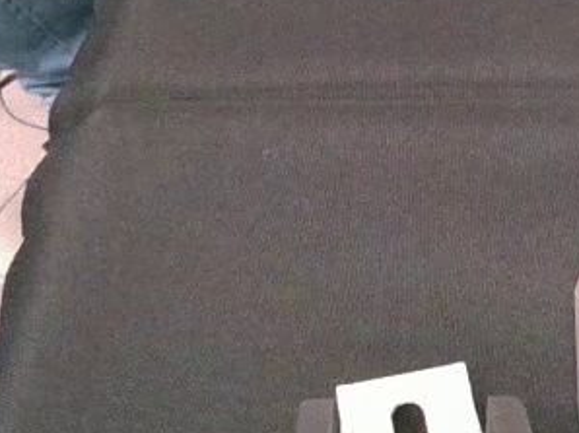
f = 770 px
What's the depth to the surface at x=354, y=49, in inches? Roughly is fine. Format: JSON
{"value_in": 11}
Let me know the depth of the surface at x=26, y=224. (Unit: inches) Roughly is fine. Format: JSON
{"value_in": 10}
How far is the surface at x=119, y=18 from where the picture was taken, in inches? Roughly is fine. Format: JSON
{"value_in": 12}
Kindly provide the distance between the surface at x=26, y=224 and the surface at x=103, y=55. (Unit: inches) Roughly is fine. Format: JSON
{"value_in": 3}
Work out whether the surface at x=103, y=55 or the surface at x=8, y=340 is the more distant one. Format: JSON
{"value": "surface at x=103, y=55"}
From where this photo was taken, how far away is the surface at x=0, y=402, in inches? Roughly is fine. Format: JSON
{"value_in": 9}
What distance separates the surface at x=430, y=265 from the camera, in inches? Roughly is fine. Format: JSON
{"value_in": 9}
what's the real distance the surface at x=0, y=402 to the surface at x=354, y=49
(Unit: inches) Roughly is fine. Format: JSON
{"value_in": 6}
